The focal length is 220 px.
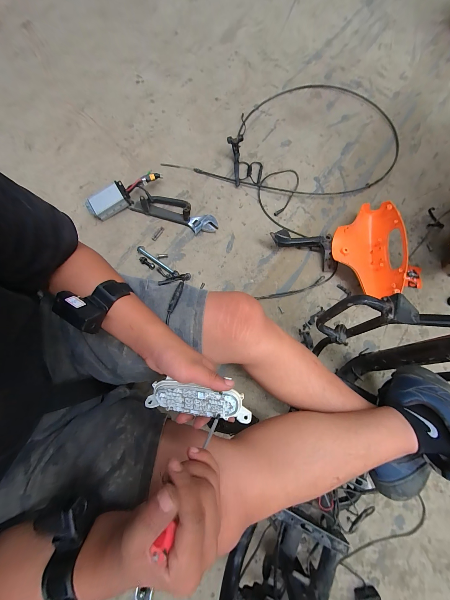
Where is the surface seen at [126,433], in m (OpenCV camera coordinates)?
(-0.148, 0.199, 0.323)

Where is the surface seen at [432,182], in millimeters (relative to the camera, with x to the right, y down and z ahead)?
(700, -396, 728)

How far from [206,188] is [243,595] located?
3.249 ft

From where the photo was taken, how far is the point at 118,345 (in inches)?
13.61

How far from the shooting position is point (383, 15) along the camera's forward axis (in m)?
0.909

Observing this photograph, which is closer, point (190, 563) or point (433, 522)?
point (190, 563)

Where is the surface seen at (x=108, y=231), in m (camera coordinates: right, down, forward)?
(-0.355, -0.210, 0.661)

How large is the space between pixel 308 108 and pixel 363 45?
0.413 meters

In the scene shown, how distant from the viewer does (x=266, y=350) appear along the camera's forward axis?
0.375m

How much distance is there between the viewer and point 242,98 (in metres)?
0.784

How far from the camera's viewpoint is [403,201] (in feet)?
2.327

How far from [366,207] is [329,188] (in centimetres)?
14.0

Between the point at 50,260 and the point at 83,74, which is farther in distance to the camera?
the point at 83,74

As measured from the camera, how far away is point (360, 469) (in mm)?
341

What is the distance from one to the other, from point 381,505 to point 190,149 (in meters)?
1.154

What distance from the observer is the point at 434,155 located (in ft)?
2.460

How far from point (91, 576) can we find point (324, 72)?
139.4 centimetres

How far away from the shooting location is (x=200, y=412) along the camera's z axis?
1.008ft

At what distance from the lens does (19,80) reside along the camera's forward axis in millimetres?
774

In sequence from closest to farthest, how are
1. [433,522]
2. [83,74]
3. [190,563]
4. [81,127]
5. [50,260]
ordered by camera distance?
[190,563], [50,260], [433,522], [81,127], [83,74]

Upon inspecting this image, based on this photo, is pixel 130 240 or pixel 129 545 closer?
pixel 129 545

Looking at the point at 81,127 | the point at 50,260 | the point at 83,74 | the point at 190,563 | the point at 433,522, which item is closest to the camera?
the point at 190,563

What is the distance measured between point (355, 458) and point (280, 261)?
1.612 ft
